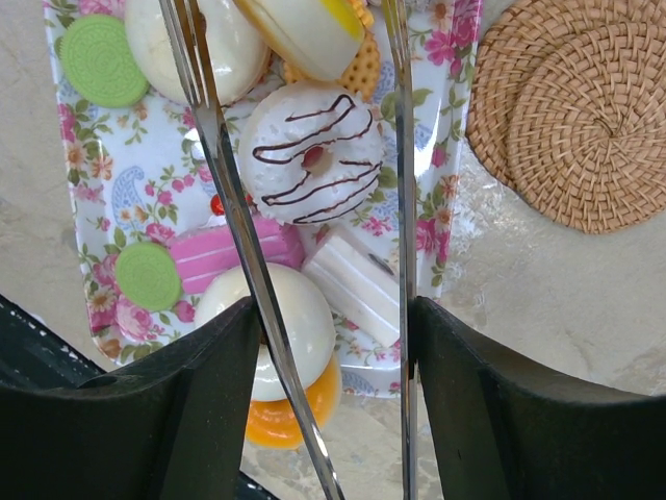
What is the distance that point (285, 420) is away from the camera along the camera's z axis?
211mm

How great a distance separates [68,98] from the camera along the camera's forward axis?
216 mm

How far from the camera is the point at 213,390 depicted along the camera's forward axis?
0.091m

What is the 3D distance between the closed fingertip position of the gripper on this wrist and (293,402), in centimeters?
6.0

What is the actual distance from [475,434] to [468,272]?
0.168m

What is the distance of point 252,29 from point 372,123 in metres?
0.066

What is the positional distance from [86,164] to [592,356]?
0.321 meters

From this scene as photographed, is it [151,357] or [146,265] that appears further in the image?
[146,265]

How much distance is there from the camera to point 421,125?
8.41 inches

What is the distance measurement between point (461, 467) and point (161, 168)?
217 millimetres

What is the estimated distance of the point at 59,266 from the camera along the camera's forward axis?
26.4 cm

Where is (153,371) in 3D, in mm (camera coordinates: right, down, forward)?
(-37, 23, 80)

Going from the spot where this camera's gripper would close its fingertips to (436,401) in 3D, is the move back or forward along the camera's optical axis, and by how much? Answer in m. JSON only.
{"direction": "back", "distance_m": 0.037}

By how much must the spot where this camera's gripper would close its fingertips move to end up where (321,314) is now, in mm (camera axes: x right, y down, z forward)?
(-8, 9, 46)

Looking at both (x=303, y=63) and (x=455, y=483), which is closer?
(x=455, y=483)

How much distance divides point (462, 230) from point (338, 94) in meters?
0.105

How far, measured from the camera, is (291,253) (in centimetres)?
21.8

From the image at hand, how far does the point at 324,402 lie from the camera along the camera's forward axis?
220 millimetres

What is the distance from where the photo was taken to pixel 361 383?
0.838ft

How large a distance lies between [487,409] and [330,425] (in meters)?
0.230

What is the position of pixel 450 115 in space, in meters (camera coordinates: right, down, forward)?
(0.055, -0.071, 0.205)

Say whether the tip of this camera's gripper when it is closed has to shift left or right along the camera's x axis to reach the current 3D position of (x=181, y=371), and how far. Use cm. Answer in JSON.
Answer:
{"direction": "left", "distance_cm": 3.0}

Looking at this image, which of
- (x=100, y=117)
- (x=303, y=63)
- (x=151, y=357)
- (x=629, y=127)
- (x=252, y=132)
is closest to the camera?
(x=151, y=357)

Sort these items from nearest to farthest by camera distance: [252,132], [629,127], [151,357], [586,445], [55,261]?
1. [586,445]
2. [151,357]
3. [252,132]
4. [629,127]
5. [55,261]

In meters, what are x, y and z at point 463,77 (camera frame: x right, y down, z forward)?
(0.058, -0.085, 0.194)

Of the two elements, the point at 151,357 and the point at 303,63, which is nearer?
the point at 151,357

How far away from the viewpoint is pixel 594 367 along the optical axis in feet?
0.822
